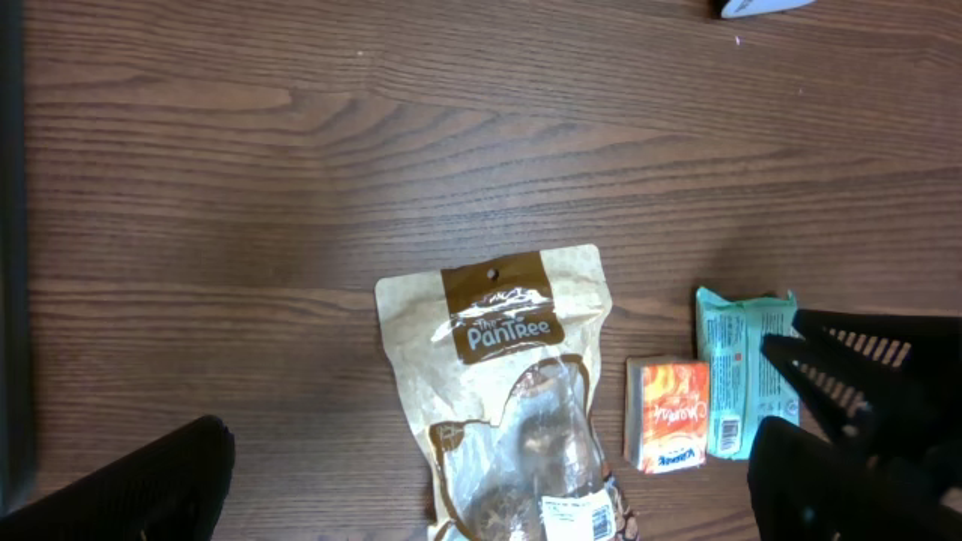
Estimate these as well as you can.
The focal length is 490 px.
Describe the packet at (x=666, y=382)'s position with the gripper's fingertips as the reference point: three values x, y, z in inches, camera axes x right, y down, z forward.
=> (4.9, 1.6, 9.3)
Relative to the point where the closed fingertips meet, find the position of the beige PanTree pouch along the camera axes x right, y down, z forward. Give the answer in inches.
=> (0.2, 0.0, 8.3)
